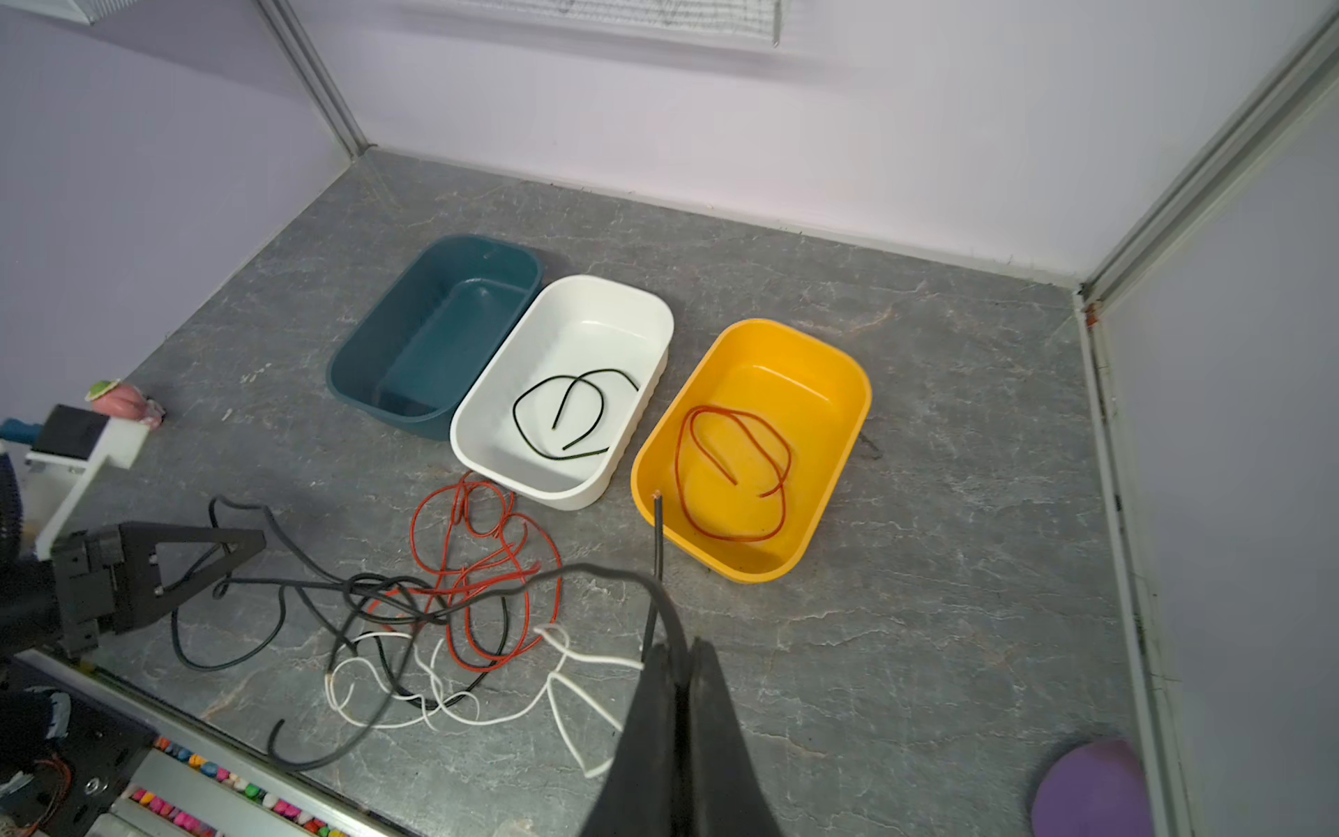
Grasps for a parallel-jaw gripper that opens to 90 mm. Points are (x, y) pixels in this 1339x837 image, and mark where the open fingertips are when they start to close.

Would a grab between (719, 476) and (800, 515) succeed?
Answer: No

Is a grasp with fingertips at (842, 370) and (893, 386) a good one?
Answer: No

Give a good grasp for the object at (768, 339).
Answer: [[755, 467], [832, 515]]

